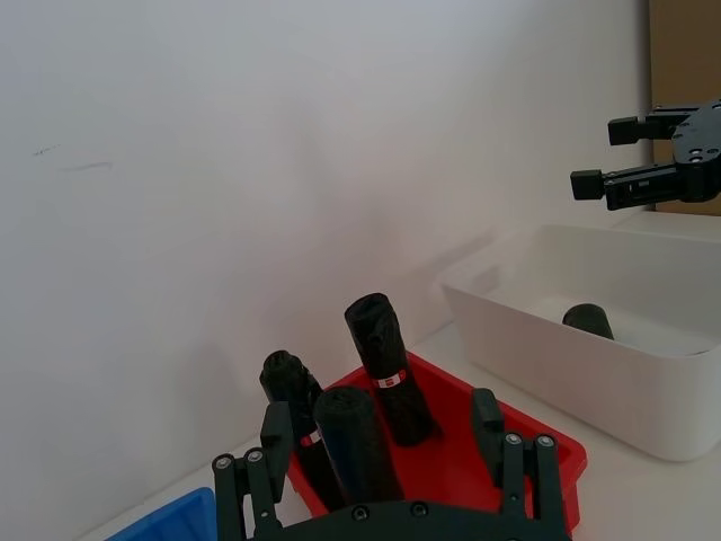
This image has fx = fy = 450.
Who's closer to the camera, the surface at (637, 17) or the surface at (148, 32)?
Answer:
the surface at (148, 32)
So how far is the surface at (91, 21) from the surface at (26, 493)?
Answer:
44.7cm
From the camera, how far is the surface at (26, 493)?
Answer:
42.8cm
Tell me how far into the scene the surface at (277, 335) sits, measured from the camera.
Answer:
53.0cm
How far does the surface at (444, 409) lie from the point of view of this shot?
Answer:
44.1cm
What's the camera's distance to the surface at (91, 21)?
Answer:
38.9cm
